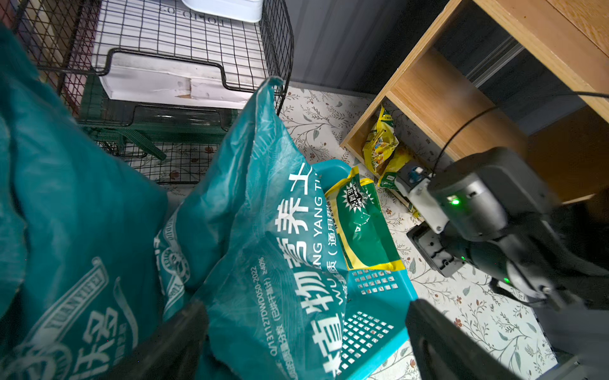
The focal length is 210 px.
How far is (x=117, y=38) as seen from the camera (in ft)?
0.69

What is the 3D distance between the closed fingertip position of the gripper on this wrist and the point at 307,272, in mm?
71

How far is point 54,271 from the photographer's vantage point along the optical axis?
80 mm

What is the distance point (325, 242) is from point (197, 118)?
0.23 meters

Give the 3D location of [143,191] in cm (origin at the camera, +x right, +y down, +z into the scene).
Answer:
(-9.6, 0.1, 12.7)

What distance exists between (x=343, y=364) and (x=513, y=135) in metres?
0.56

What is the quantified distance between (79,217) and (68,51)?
276mm

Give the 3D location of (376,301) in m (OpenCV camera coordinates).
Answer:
(0.120, 0.173, 0.351)

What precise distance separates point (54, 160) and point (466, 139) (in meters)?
0.52

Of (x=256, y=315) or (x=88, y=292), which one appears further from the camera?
(x=256, y=315)

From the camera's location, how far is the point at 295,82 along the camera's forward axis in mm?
558

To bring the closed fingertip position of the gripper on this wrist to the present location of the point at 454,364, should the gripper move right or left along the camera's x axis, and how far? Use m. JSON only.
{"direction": "right", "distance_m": 0.046}

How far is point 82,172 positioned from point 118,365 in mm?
75

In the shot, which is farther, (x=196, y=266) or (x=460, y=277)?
(x=460, y=277)

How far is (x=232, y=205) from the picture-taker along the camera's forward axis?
0.424 ft

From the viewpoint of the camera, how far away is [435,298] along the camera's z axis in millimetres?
444

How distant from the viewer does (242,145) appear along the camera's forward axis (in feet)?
0.42

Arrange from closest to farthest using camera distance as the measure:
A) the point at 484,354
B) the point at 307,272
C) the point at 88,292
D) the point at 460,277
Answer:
the point at 484,354 < the point at 88,292 < the point at 307,272 < the point at 460,277

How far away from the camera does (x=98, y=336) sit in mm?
91

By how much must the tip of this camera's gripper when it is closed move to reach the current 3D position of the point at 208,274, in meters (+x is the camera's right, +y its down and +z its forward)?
(-0.060, -0.001, 0.038)

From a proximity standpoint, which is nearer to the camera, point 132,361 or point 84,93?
point 132,361

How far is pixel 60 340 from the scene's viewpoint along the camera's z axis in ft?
0.26

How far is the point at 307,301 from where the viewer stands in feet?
0.48

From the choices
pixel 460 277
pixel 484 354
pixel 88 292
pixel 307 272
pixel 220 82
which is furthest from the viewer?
pixel 460 277

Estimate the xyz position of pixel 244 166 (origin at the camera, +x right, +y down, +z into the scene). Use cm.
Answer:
(-3.6, -1.3, 12.8)

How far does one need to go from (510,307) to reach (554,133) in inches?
14.68

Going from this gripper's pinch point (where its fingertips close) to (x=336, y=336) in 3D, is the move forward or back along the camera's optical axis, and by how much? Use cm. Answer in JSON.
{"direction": "forward", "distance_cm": 4.2}
